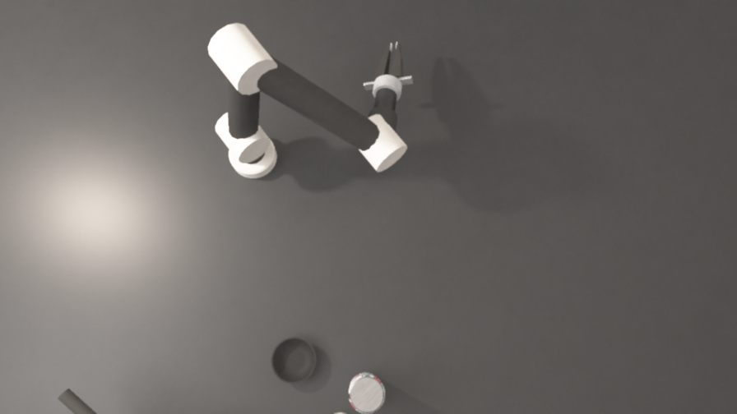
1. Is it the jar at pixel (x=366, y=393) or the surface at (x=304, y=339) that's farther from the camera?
Probably the surface at (x=304, y=339).
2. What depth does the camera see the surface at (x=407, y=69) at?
The camera is 122.5 centimetres from the surface at (x=407, y=69).
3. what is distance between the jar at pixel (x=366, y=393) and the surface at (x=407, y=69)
roughly 75.0 centimetres
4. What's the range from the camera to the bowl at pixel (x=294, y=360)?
102.6 centimetres or so.
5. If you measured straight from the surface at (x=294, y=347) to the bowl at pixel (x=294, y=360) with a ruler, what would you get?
They're about 2.6 centimetres apart.
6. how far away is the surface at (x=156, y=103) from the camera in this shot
118.3 centimetres from the camera.
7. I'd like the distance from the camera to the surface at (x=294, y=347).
103.2 centimetres, roughly.
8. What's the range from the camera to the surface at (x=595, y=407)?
About 101.8 centimetres.
